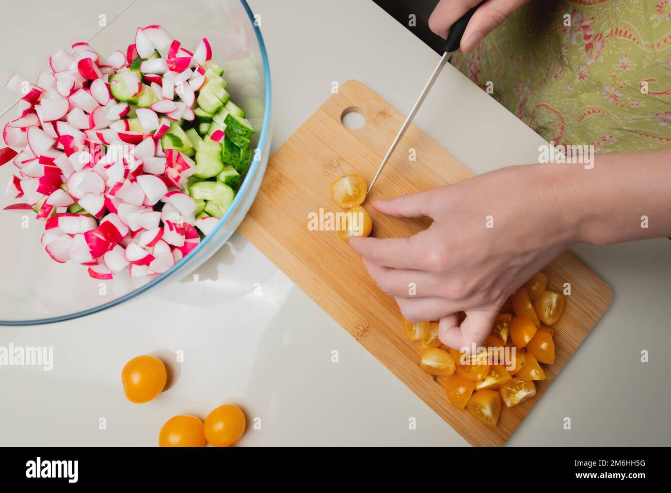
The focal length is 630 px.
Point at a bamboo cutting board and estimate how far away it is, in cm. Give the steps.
Position in the image: (344, 266)
Edges: (282, 145), (540, 395)
Apparent size = sqrt((540 - 282)^2 + (395 - 145)^2) = 359 px
Actual size: about 22.7 cm
Distance = focal length * actual size / apparent size = 630 * 22.7 / 359 = 39.8 cm
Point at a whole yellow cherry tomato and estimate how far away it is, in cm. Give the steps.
Position in the image: (182, 432)
Edges: (158, 434), (204, 430)
Apparent size = sqrt((204 - 158)^2 + (434 - 430)^2) = 46 px
Actual size: about 2.7 cm
Distance = focal length * actual size / apparent size = 630 * 2.7 / 46 = 37.0 cm
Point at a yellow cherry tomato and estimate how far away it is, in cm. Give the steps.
Position in the image: (143, 378)
Edges: (128, 399), (158, 358)
Apparent size = sqrt((158 - 128)^2 + (399 - 358)^2) = 51 px
Actual size: about 3.0 cm
Distance = focal length * actual size / apparent size = 630 * 3.0 / 51 = 37.1 cm
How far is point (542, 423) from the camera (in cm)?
39.0
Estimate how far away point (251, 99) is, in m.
0.389
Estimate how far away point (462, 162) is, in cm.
41.8
